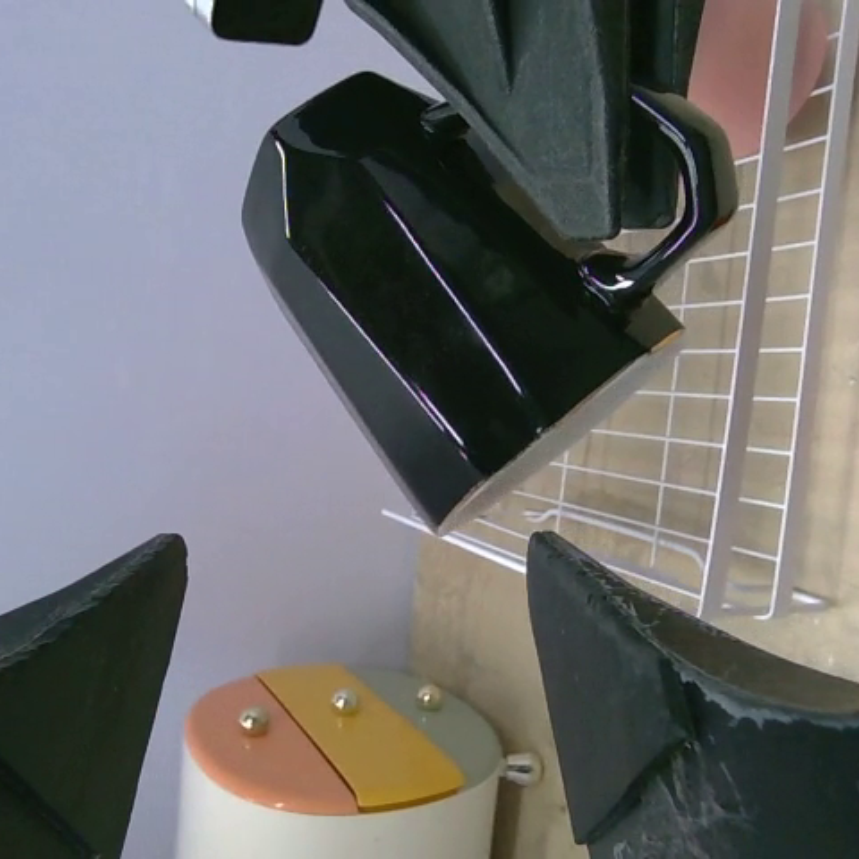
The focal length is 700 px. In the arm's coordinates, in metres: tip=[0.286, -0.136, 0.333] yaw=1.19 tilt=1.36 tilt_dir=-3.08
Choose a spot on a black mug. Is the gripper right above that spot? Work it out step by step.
Black mug: pixel (475, 348)
Going straight down, the gripper lands: right of the image
Error right in the image ~ 0.018 m (measured parallel to the ground, though from here the point appears left of the landing spot)
Error up in the image ~ 0.044 m
Image right, in the arm's axes = (cos(yaw), sin(yaw)) = (cos(1.19), sin(1.19)) = (0.372, 0.928)
Image up, in the arm's axes = (-sin(yaw), cos(yaw)) = (-0.928, 0.372)
Move = error right * image right + error up * image up = 0.018 * (0.372, 0.928) + 0.044 * (-0.928, 0.372) = (-0.034, 0.033) m
New position = tip + move = (0.286, -0.136) + (-0.034, 0.033) = (0.252, -0.103) m
Length of the move = sqrt((-0.034)**2 + 0.033**2) = 0.047 m
Lined up (within 0.02 m)? 0.047 >= 0.02, so no
